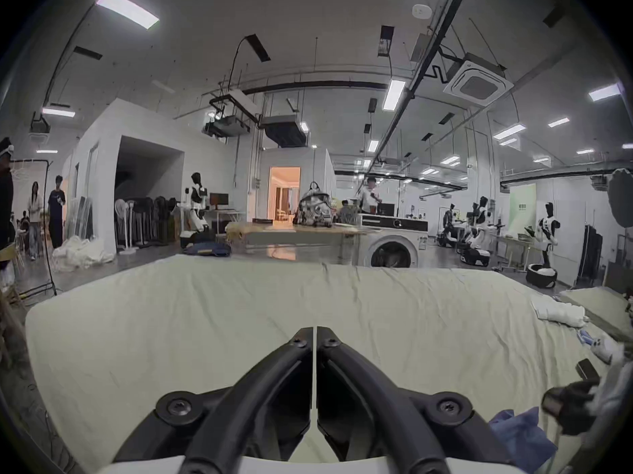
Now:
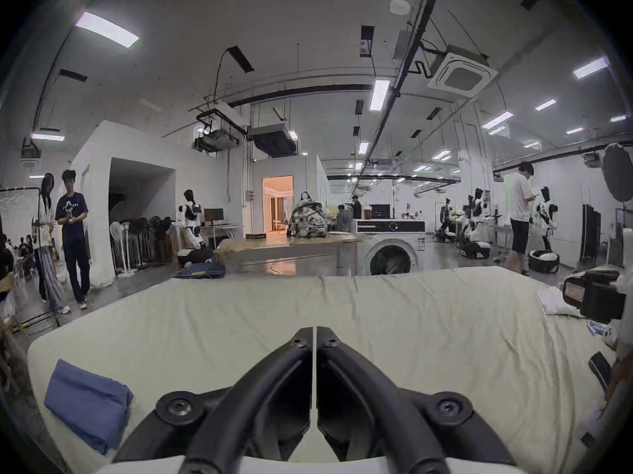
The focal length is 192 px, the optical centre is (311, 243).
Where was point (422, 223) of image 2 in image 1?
[426, 223]
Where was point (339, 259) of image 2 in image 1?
[341, 251]
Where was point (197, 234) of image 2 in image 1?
[201, 217]
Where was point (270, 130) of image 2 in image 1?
[281, 120]
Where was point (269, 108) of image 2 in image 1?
[283, 99]
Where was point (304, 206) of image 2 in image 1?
[312, 195]
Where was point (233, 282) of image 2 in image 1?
[239, 262]
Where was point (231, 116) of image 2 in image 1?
[244, 103]
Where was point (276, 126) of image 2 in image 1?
[288, 117]
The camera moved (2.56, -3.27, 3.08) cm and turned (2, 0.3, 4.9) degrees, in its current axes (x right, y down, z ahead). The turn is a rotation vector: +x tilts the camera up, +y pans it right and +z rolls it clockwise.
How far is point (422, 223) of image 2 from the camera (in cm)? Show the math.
Same point in image 1: (426, 223)
Lens distortion: too large to triangulate
Estimated depth ~ 139.1 cm
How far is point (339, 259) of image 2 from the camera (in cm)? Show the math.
Same point in image 1: (341, 251)
Lens distortion: small
With the camera's turn undone = (341, 251) rotated by (-2, -0.3, -4.9) degrees = (341, 255)
Parallax in y = 255 - 259 = -4 px, too small to triangulate
Estimated depth ~ 152.7 cm
